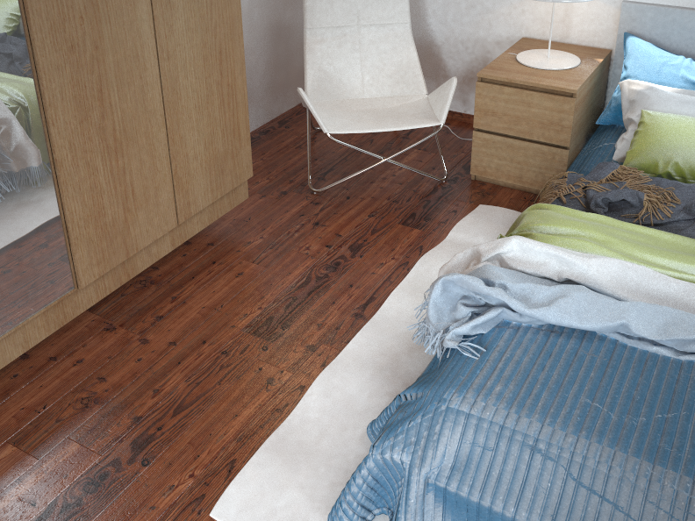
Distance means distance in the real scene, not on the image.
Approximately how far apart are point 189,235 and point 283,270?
1.21ft

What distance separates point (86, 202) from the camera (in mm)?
2299

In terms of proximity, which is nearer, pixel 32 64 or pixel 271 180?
pixel 32 64

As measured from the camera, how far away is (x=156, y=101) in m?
2.42

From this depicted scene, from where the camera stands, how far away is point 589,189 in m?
2.64

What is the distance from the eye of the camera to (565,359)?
198 centimetres

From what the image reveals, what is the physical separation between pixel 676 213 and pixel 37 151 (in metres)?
1.94

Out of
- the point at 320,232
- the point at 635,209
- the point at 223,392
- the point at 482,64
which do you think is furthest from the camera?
the point at 482,64

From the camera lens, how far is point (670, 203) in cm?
248

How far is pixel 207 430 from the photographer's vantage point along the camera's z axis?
2.22 metres

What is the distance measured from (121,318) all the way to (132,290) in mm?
160

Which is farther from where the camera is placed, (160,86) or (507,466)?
(160,86)

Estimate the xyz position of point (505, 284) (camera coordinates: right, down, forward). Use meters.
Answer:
(0.43, 0.06, 2.09)

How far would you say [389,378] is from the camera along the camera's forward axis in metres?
2.33

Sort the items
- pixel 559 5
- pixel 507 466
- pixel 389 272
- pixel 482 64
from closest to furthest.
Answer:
pixel 507 466, pixel 389 272, pixel 559 5, pixel 482 64

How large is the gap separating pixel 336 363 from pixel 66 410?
789 millimetres

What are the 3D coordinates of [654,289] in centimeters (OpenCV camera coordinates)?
(85, 8, 213)

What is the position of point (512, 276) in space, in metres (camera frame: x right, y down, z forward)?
(0.46, 0.04, 2.16)

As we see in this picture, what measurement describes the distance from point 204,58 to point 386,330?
110 centimetres

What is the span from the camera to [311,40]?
3504mm

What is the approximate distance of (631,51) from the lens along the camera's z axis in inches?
126

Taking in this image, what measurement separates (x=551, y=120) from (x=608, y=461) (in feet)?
5.70

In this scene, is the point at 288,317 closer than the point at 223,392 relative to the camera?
No
